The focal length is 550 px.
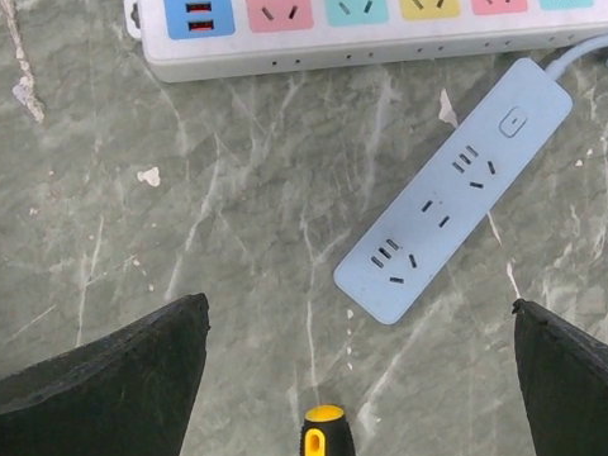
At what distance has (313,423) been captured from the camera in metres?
0.285

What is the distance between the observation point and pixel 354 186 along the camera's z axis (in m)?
0.324

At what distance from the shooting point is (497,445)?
0.309 meters

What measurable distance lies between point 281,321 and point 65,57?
7.53 inches

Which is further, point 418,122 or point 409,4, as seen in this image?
point 418,122

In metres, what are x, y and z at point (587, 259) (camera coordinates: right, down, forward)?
(0.178, 0.019, 0.322)

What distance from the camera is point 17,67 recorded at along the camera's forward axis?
32.8 cm

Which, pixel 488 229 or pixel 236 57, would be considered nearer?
pixel 236 57

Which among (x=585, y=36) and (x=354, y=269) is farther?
(x=585, y=36)

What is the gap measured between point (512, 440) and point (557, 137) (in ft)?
0.623

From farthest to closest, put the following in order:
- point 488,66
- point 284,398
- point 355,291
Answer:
point 488,66 → point 284,398 → point 355,291

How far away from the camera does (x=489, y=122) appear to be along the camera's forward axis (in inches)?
11.83

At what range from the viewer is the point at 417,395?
311 millimetres

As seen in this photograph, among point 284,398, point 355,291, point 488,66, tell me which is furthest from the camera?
point 488,66

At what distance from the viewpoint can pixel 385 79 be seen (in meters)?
0.332

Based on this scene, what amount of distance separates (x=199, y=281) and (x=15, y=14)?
18.0 cm

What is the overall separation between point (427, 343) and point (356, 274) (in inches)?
2.63

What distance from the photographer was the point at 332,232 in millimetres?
321

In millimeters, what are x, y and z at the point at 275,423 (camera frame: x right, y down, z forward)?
(-15, 110, 309)

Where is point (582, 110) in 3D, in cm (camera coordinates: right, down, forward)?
(17.9, -7.6, 33.2)

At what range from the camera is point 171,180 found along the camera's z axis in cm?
32.3

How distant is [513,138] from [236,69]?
0.160 metres

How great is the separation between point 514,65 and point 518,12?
0.031m
